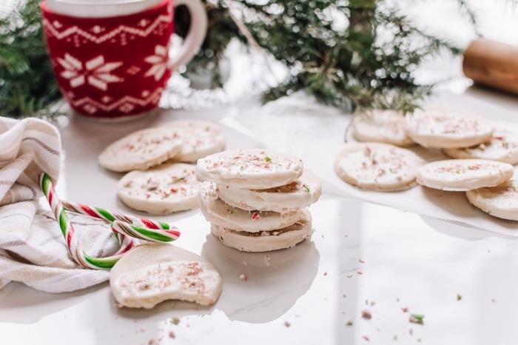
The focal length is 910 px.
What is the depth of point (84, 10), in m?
0.648
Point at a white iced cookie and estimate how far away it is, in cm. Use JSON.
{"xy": [163, 277], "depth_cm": 51.4}
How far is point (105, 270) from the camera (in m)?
0.529
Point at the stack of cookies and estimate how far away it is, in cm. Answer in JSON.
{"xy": [257, 199], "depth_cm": 52.4}
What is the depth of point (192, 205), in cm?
59.5
